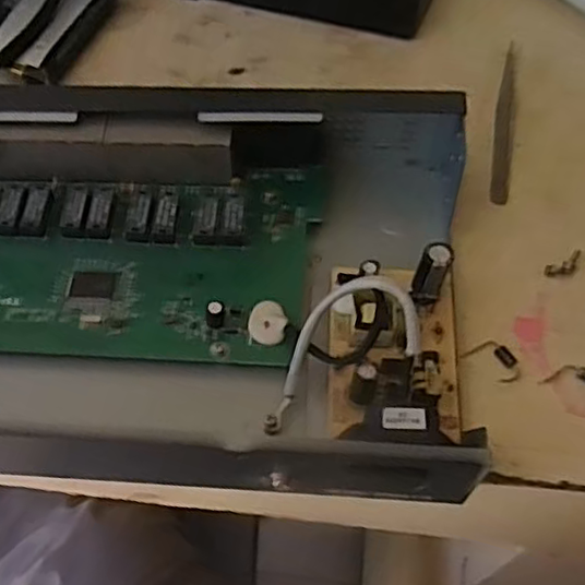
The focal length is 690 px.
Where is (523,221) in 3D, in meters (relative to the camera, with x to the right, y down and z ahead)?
(0.106, -0.031, 0.344)

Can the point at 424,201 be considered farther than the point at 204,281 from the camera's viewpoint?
Yes

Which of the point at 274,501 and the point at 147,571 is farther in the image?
the point at 147,571

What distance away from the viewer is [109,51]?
40.3 centimetres

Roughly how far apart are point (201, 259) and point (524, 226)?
0.151 m

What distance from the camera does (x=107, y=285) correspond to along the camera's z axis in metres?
0.307

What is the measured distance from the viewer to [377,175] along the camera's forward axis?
0.355m

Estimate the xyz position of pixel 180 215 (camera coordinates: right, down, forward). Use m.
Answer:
(-0.052, -0.034, 0.322)

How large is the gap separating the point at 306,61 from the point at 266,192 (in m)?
0.104

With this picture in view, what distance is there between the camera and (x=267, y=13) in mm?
426

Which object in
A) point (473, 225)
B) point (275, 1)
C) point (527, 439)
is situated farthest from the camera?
point (275, 1)

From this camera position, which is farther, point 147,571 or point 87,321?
point 147,571

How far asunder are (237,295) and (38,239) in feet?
0.326

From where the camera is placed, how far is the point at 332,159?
0.353 meters

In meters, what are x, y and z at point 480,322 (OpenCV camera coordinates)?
(0.081, 0.015, 0.312)

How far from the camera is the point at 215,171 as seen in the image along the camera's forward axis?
1.077ft

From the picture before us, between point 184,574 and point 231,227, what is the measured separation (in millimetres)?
215

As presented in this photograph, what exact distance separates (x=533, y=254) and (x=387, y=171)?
0.079 m

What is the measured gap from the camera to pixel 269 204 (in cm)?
33.2

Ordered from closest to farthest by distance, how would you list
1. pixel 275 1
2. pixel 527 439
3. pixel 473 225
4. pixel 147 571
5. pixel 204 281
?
pixel 527 439 < pixel 204 281 < pixel 473 225 < pixel 147 571 < pixel 275 1

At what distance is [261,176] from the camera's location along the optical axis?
1.127 feet

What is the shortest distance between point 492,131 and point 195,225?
0.527ft

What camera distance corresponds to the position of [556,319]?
0.314 m
